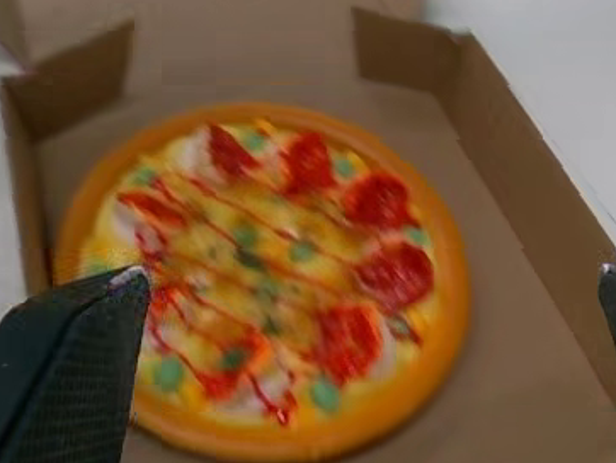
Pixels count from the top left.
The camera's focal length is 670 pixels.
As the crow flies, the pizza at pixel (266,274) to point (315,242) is 1.0 in.
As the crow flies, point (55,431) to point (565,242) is 10.7 in.
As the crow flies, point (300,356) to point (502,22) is 11.0 in.
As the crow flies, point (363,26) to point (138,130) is 5.0 in.
